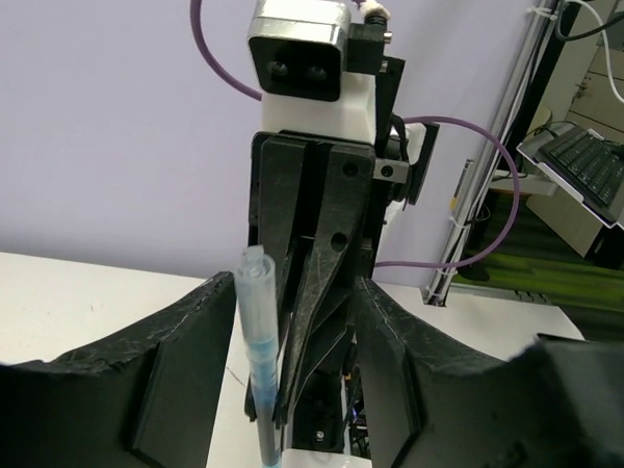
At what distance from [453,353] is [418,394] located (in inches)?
0.84

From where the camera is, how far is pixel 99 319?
66.6 cm

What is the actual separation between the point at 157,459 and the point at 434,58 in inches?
27.07

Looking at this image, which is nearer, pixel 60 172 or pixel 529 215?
pixel 60 172

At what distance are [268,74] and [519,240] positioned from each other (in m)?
3.40

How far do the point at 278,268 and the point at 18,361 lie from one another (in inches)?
22.98

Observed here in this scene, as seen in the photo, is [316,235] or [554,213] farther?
[554,213]

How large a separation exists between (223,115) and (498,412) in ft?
2.33

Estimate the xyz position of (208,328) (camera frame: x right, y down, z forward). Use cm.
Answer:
(-2.9, 2.6, 11.3)

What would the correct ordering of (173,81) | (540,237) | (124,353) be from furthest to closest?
(540,237) > (173,81) > (124,353)

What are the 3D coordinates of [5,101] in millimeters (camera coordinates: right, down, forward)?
(-519, -225, 684)

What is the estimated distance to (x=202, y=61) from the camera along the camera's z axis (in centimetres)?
65.3

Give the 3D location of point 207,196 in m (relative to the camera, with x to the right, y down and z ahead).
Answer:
(-0.196, -0.071, 0.767)

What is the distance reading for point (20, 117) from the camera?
69.6 cm

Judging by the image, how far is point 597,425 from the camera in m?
0.03

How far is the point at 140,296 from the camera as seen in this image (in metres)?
0.73

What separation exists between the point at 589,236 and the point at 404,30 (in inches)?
122.83

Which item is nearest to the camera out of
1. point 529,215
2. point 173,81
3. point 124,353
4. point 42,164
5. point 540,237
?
point 124,353

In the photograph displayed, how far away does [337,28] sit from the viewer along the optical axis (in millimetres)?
171

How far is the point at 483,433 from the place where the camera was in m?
0.05

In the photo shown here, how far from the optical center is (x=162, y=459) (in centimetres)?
7.9

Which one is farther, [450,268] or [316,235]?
[450,268]

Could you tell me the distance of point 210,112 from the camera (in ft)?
2.27
